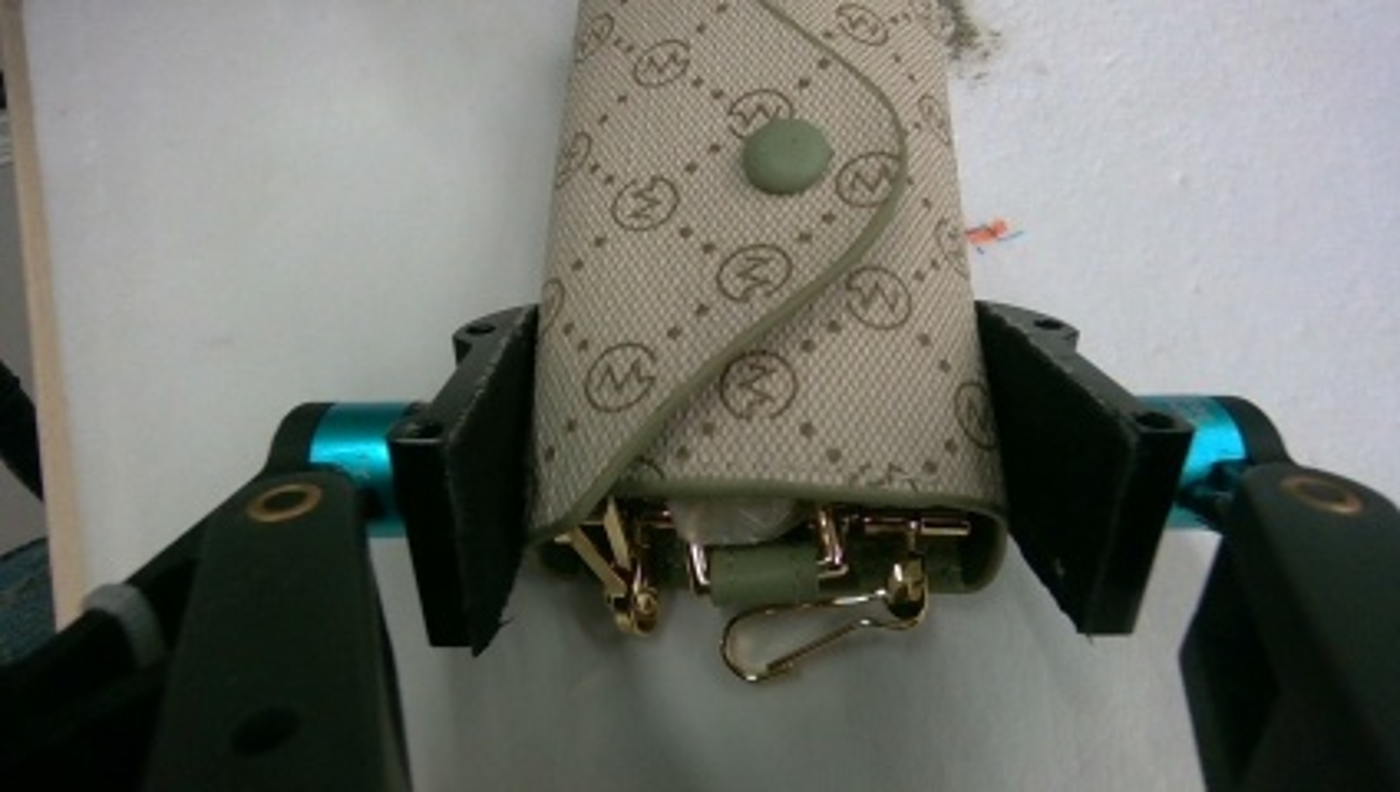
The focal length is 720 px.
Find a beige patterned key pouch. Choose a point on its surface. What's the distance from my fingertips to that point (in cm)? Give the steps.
Where the fingertips would meet: pixel (756, 436), depth: about 11.2 cm
Beige patterned key pouch: pixel (761, 384), depth: about 7.2 cm
Forward = object depth - fingertip depth = 7.2 - 11.2 = -4.0 cm
Right of the fingertips: about -0.3 cm
Down from the fingertips: about -0.8 cm
Straight-line distance = sqrt(forward^2 + right^2 + down^2) = sqrt((-4.0)^2 + (-0.3)^2 + (-0.8)^2) = 4.1 cm
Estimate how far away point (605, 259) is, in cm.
8.0
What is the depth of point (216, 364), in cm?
11.2
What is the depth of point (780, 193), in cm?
7.8
